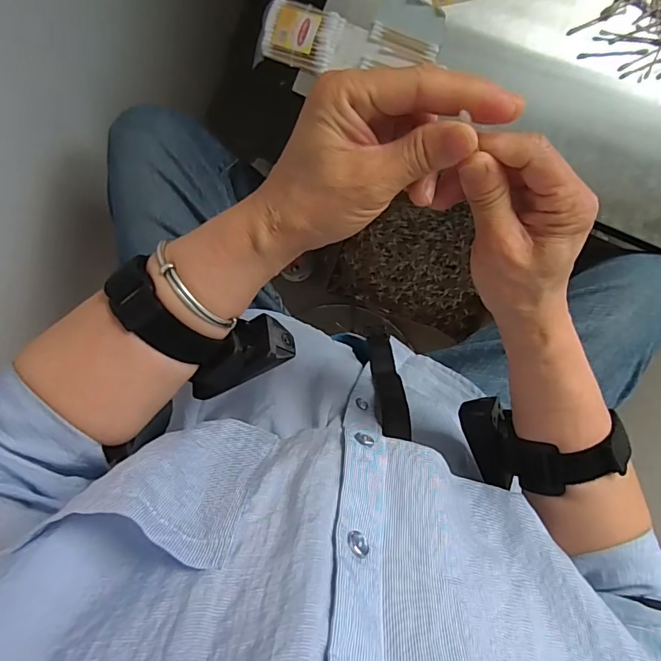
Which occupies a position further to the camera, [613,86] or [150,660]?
[613,86]

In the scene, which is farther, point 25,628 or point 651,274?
point 651,274

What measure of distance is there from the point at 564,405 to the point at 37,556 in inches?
10.77

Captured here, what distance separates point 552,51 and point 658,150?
0.154 m

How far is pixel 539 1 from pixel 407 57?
14.7 cm

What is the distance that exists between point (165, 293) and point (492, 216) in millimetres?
179

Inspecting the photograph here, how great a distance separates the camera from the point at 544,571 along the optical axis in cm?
24.3

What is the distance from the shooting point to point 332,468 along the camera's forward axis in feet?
0.799

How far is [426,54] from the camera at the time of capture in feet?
1.580

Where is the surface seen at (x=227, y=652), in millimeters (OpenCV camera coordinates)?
(-34, 106, 163)

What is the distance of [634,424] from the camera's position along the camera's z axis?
103.4cm

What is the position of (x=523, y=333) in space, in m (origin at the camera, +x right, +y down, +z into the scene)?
(0.116, 0.002, 0.280)

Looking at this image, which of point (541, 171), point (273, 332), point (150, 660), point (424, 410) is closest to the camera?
point (150, 660)

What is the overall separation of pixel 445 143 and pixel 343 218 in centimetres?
5.9

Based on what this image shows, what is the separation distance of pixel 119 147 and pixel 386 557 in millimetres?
485

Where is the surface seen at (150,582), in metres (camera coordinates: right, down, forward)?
(-0.070, 0.098, 0.194)

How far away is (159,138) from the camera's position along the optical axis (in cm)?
50.4

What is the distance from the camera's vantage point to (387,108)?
215 millimetres

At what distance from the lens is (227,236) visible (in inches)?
9.87

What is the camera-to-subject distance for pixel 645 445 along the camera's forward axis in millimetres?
1037

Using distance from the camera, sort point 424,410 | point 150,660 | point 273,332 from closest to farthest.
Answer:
point 150,660
point 273,332
point 424,410

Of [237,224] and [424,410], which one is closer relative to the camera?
[237,224]

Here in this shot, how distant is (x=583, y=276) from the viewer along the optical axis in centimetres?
50.2
